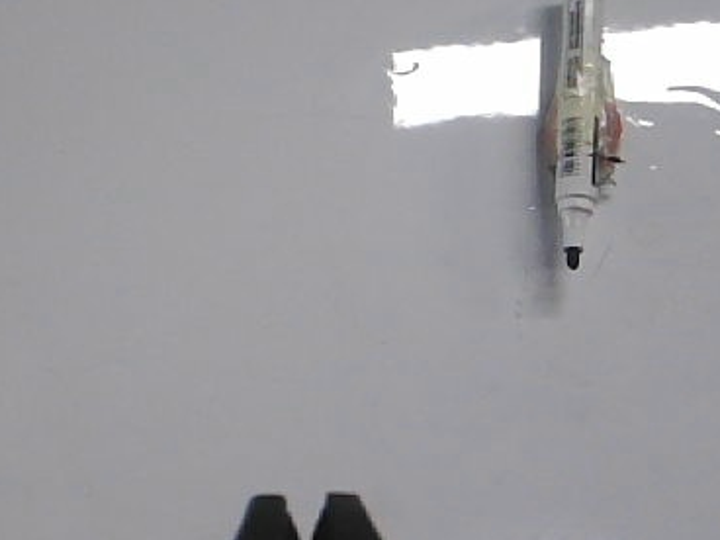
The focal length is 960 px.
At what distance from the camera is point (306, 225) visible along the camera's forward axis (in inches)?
14.41

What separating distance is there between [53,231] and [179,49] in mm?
92

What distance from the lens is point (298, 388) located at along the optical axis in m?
0.343

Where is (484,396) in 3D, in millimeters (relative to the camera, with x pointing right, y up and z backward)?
(44, -45, -344)

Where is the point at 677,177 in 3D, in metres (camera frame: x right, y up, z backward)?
(0.121, 0.035, -0.380)

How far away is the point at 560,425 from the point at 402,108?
13.8 centimetres

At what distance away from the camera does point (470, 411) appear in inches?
13.45

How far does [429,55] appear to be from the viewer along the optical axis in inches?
15.61

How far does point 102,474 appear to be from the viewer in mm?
329

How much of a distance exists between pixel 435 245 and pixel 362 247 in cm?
2.7

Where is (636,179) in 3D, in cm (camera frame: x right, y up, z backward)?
(10.6, 3.5, -37.9)

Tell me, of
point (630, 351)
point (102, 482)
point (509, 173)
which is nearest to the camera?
point (102, 482)

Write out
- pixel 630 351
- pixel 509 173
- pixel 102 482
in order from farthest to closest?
pixel 509 173 → pixel 630 351 → pixel 102 482

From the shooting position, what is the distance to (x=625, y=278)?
36.3 cm

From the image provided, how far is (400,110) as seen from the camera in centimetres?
38.6

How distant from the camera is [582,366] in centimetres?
34.9

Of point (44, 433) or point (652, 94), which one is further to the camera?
point (652, 94)

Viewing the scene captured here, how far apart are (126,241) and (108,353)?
44 mm

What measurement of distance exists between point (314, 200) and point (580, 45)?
0.387 feet

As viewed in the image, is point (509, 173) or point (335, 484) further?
point (509, 173)

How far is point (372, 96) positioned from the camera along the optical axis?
0.388 m

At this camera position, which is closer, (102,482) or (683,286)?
(102,482)

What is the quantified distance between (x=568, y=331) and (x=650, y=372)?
0.031m
